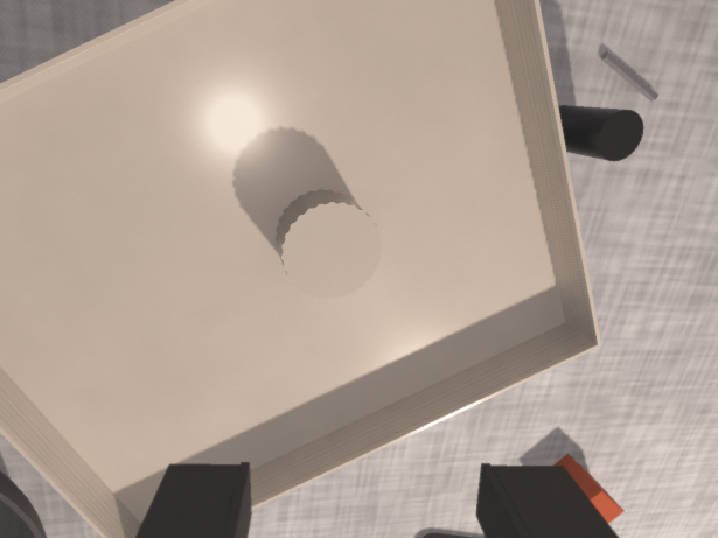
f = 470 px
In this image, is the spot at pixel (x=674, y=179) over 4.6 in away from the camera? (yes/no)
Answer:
Yes
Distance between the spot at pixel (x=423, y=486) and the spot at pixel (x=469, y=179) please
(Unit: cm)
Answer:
21 cm
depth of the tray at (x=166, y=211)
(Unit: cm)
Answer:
21 cm
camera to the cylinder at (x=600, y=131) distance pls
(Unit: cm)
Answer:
21 cm
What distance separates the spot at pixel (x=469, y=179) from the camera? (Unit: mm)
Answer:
249 mm
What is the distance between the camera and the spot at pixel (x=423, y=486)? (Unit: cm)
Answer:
33 cm
